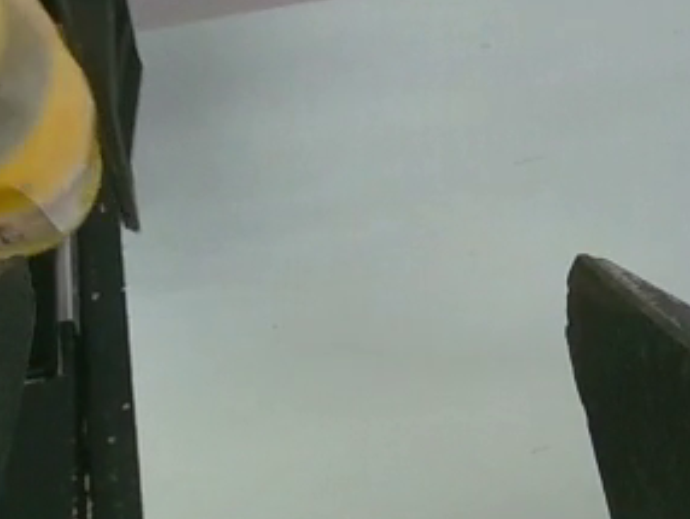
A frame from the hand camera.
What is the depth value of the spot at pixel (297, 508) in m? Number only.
0.560
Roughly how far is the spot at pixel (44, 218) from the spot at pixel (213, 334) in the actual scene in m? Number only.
0.423
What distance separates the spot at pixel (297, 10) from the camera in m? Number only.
0.857
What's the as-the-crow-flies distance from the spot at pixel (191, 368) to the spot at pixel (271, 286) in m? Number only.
0.081
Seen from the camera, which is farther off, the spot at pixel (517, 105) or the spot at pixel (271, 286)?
spot at pixel (517, 105)
